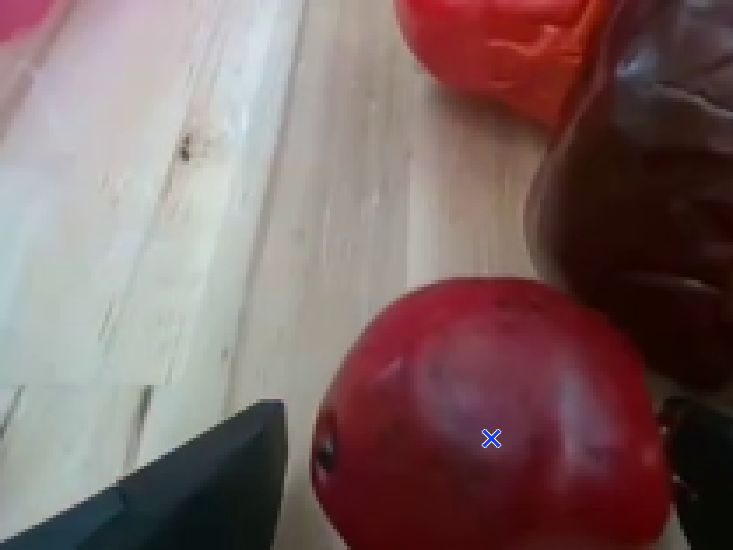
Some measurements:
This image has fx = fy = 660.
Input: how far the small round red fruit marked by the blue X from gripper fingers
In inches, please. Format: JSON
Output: {"value_in": 1.4}
